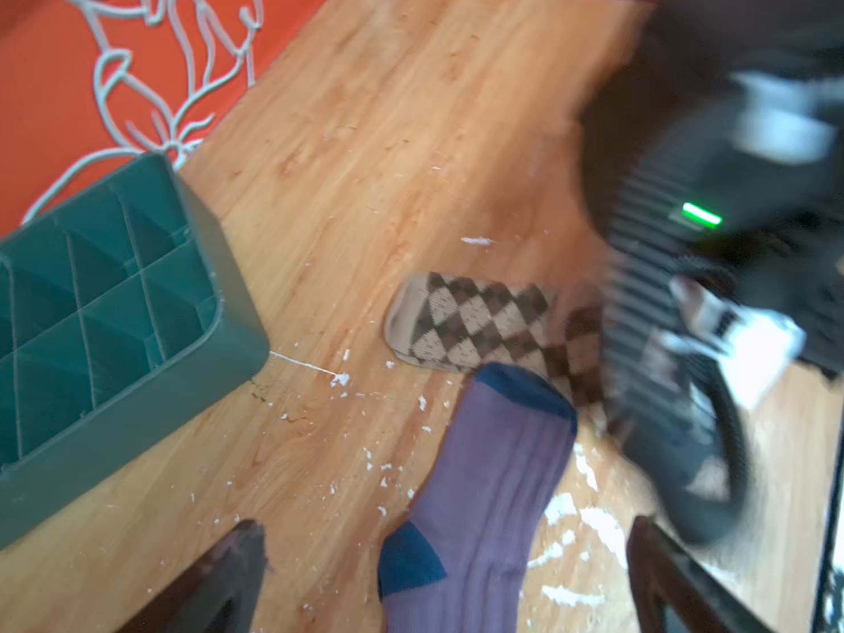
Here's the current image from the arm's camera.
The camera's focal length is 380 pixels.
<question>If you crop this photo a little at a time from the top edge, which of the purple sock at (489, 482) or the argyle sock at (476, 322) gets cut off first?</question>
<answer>the argyle sock</answer>
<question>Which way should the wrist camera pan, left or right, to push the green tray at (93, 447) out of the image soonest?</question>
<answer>right</answer>
